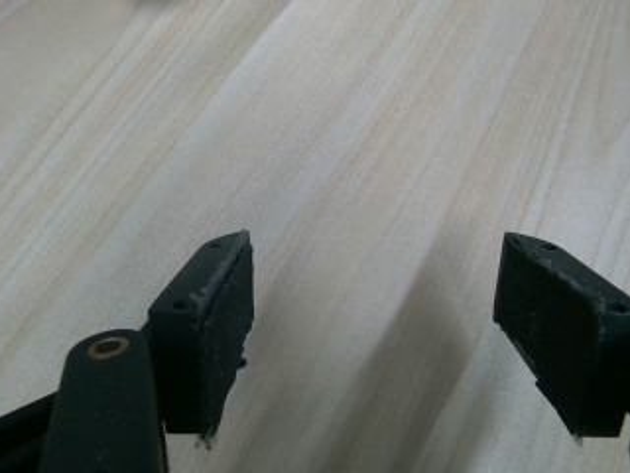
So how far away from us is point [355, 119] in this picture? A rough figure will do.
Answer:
14 centimetres.
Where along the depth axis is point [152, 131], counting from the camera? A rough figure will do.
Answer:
14 centimetres.
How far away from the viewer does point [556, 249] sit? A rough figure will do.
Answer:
8 centimetres.
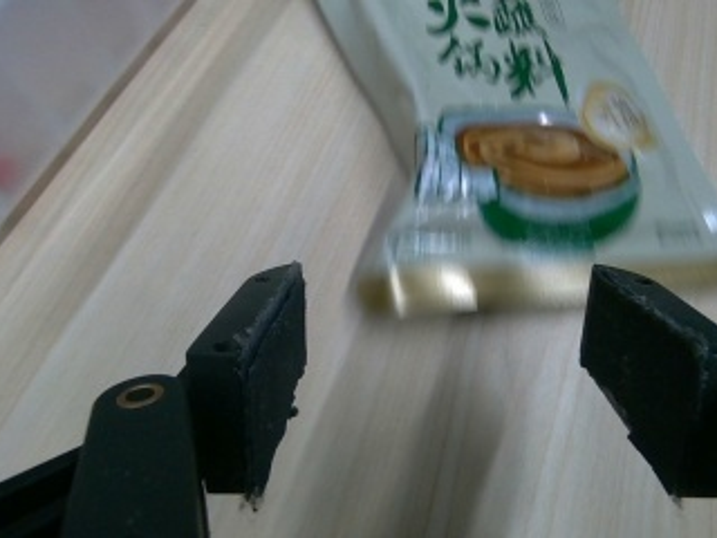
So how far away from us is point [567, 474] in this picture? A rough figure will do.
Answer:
12 centimetres.
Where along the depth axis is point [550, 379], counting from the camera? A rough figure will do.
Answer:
13 centimetres.
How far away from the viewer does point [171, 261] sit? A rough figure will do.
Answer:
14 centimetres.
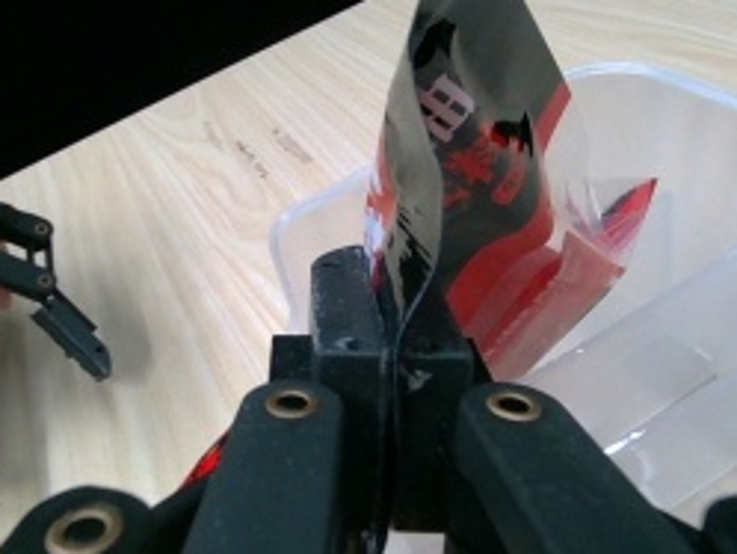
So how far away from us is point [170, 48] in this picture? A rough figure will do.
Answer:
97 centimetres.
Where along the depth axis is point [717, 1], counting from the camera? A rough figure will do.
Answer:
39 centimetres.
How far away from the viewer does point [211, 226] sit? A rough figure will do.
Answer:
35 centimetres.
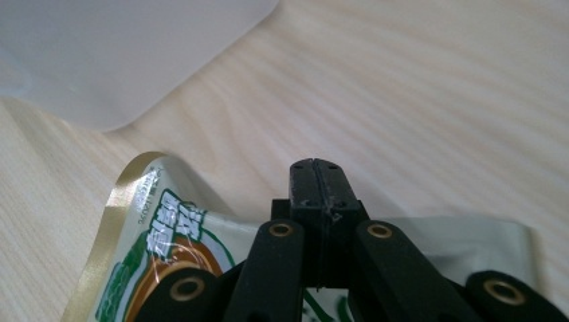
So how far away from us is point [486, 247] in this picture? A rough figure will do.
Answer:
12 centimetres.
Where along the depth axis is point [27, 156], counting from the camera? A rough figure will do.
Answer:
15 centimetres.
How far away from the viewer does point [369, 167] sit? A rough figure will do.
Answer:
13 centimetres.
